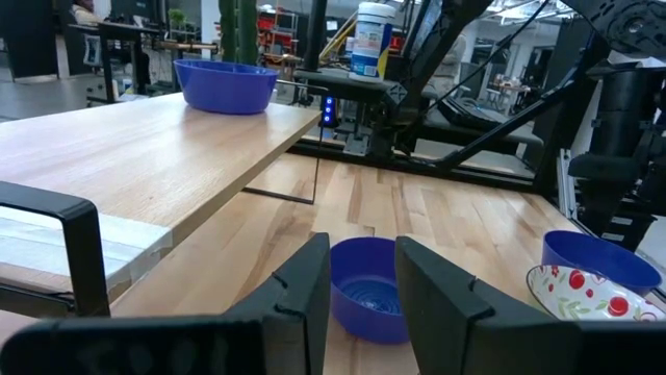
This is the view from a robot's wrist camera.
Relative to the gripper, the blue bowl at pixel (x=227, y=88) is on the left.
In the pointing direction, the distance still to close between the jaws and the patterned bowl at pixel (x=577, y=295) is 17.9 centimeters.
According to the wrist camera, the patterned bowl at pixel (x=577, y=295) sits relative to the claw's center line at 15.3 centimeters down.
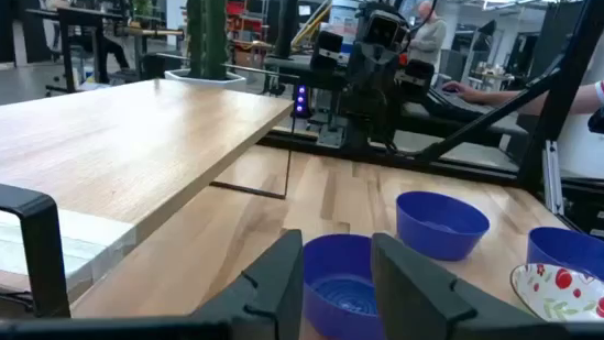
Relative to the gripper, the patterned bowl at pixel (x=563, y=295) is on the right.
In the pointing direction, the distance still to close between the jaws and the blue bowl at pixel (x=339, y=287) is 20.4 centimeters.
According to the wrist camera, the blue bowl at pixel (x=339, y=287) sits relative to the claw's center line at 16.3 centimeters down.
